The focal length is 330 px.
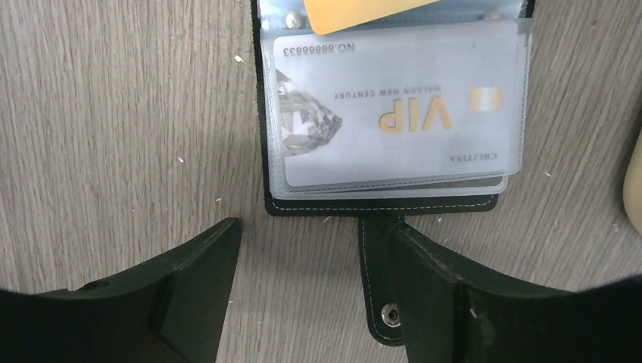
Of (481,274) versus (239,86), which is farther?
(239,86)

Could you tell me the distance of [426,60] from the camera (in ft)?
0.376

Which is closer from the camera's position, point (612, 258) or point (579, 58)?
point (579, 58)

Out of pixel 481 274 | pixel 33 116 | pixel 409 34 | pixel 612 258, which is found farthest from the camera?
pixel 612 258

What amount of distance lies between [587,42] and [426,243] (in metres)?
0.104

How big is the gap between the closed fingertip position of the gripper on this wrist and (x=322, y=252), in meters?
0.017

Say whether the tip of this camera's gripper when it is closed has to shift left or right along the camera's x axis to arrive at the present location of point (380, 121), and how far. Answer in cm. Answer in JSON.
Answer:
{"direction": "right", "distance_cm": 2.6}

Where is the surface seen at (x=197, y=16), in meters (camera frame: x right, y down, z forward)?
(-0.045, -0.063, 0.121)

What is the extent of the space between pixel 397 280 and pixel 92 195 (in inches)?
5.39

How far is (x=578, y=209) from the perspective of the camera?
0.497 ft

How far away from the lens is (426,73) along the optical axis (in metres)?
0.116

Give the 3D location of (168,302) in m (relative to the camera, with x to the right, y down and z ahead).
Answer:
(-0.036, 0.029, 0.080)

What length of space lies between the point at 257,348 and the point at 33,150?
0.142 m

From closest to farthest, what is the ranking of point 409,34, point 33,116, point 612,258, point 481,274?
point 481,274 < point 409,34 < point 33,116 < point 612,258

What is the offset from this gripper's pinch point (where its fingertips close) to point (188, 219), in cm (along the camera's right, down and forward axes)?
(-5.6, -0.2, 0.1)

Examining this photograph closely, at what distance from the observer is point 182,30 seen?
12.3 centimetres

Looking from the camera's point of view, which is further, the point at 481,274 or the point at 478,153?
the point at 478,153

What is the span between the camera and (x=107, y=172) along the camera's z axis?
0.464 ft

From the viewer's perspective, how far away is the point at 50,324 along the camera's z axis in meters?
0.048

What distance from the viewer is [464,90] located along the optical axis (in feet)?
0.385

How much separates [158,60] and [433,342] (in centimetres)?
13.6

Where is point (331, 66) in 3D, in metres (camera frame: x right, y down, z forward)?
(0.005, -0.041, 0.114)

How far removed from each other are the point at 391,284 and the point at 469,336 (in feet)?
0.249

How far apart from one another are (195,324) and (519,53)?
0.141 metres

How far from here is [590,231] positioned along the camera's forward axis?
0.511ft

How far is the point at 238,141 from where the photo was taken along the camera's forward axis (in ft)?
0.451

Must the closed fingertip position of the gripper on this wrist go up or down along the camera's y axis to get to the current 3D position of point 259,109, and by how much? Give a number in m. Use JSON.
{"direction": "up", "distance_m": 0.048}
